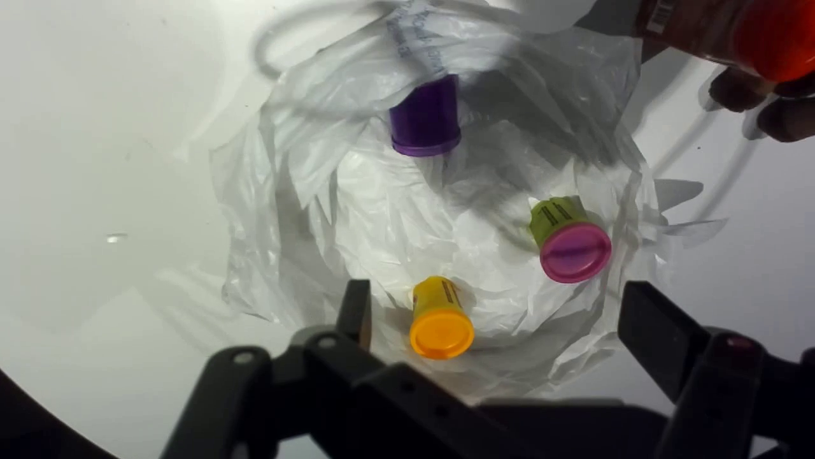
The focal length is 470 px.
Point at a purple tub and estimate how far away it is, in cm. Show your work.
Location: (425, 118)
Endpoints: (389, 117), (458, 114)
Apparent size = sqrt((458 - 389)^2 + (117 - 114)^2) = 69 px
Actual size: about 4.3 cm
Distance from the camera = focal length * actual size / apparent size = 470 * 4.3 / 69 = 29.3 cm
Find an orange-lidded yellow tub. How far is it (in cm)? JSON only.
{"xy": [440, 315], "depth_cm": 36.0}
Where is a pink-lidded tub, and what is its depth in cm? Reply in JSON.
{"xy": [568, 240], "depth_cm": 33.3}
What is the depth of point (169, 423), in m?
0.48
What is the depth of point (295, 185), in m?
0.29
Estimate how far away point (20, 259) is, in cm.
35.4
